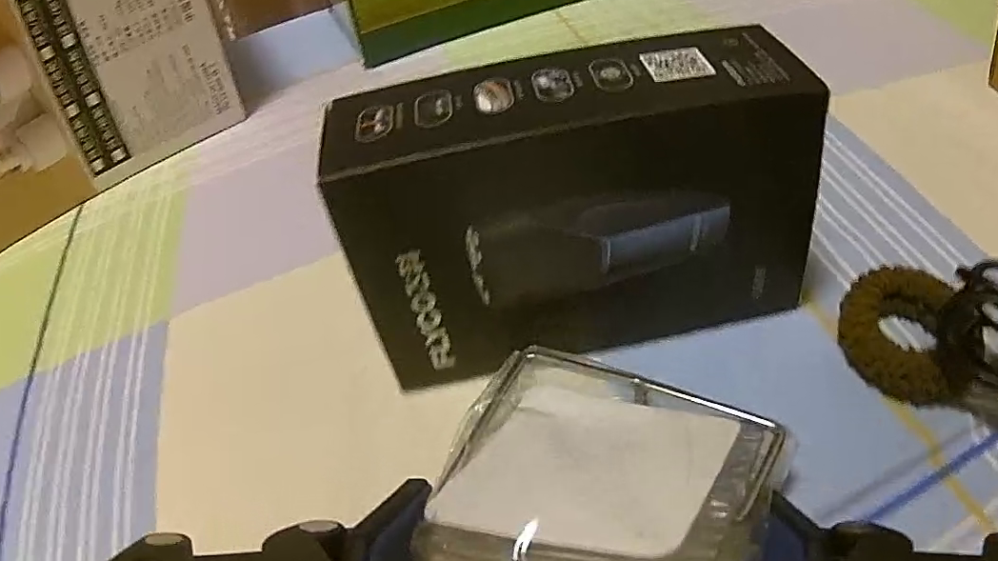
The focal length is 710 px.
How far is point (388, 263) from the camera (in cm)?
17.5
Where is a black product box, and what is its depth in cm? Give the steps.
Pixel: (579, 200)
Edge pixels: (343, 249), (820, 150)
Apparent size = sqrt((820 - 343)**2 + (249 - 150)**2) = 487 px
Real size ~ 12.4 cm
Depth = focal length * real size / apparent size = 710 * 12.4 / 487 = 18.1 cm
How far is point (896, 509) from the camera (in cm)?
17.2
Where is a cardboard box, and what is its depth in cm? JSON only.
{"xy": [76, 63], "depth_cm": 26.4}
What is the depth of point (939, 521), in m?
0.167
